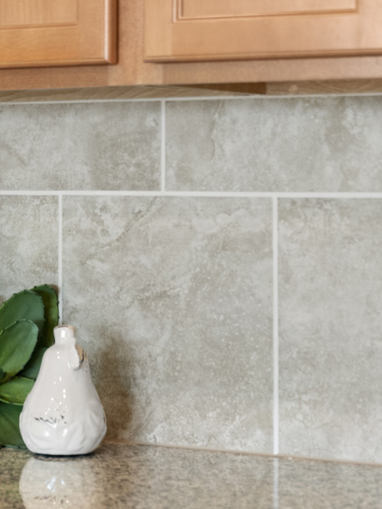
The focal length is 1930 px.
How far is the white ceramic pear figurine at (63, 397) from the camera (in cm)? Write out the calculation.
Opposite edges: (54, 329), (92, 451)
Actual span ≈ 17.6 cm
Apparent span = √((92 - 54)² + (451 - 329)²) = 128 px
Depth = focal length · actual span / apparent span = 1930 · 17.6 / 128 = 265.4 cm
